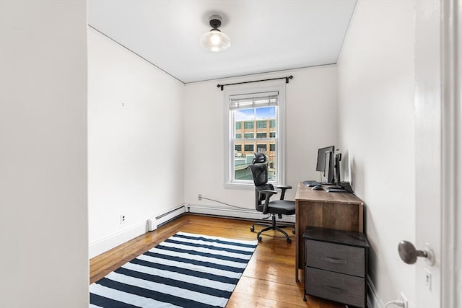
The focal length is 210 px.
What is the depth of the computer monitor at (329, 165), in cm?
239.3
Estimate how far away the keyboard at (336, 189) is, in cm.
226.4
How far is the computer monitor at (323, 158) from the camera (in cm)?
293.4
